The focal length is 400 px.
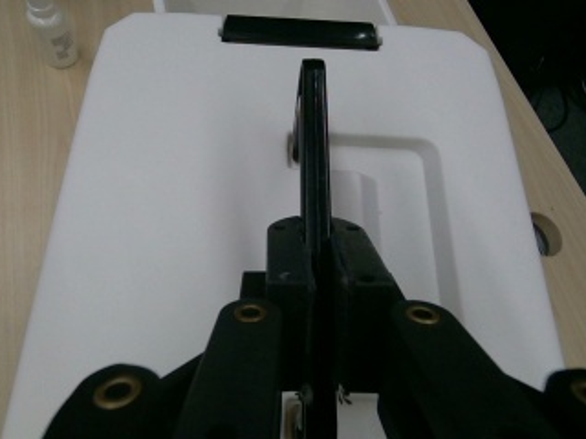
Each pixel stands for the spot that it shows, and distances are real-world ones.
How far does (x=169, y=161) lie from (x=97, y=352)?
0.244 feet

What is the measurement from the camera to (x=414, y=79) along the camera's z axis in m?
0.172

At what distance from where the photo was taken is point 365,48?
176 millimetres

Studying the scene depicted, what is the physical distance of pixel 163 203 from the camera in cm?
14.7

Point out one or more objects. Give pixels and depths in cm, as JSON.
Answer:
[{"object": "lid", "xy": [178, 183], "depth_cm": 15.0}, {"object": "black latch", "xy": [301, 32], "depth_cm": 17.4}]

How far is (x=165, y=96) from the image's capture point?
16.4 centimetres

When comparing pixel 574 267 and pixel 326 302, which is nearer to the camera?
pixel 326 302

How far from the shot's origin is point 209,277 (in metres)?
0.127

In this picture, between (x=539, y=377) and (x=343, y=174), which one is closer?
(x=539, y=377)

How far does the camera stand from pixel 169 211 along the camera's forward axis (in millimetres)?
147

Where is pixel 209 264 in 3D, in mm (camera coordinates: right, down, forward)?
(-28, 15, 130)

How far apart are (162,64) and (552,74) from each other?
1.783 metres

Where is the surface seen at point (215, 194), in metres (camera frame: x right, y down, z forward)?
(-0.029, -0.009, 0.145)

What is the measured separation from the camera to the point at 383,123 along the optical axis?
163mm

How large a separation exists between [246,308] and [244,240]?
6.7 centimetres

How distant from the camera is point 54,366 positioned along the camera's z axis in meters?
0.103

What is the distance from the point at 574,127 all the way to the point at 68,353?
6.200 feet

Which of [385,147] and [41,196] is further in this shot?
[41,196]
